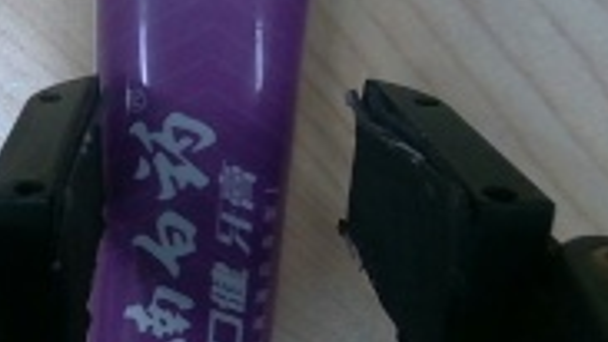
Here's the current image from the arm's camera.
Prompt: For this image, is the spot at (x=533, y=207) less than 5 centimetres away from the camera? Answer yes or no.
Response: no

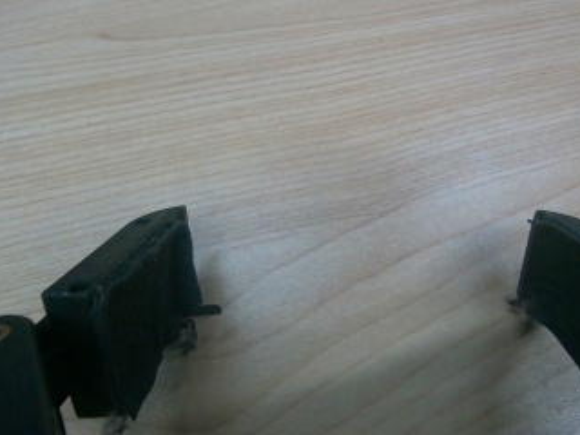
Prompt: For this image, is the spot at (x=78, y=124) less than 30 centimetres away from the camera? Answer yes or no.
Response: yes

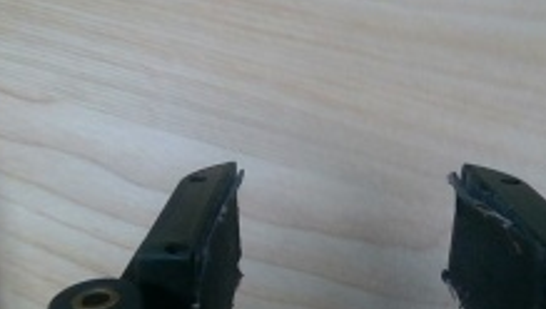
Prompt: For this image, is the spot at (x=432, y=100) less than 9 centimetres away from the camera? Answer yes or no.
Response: no

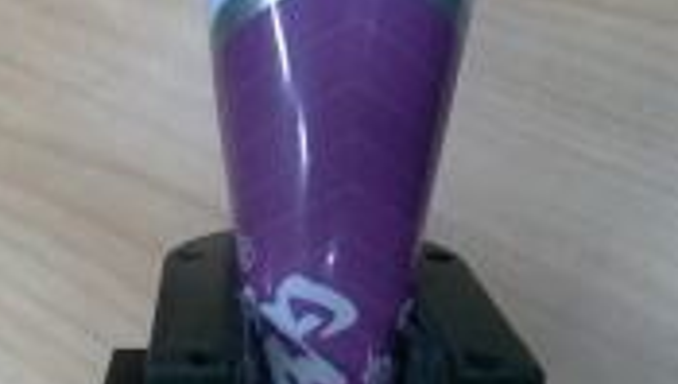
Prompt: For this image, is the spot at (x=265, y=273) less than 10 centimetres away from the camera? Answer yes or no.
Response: yes

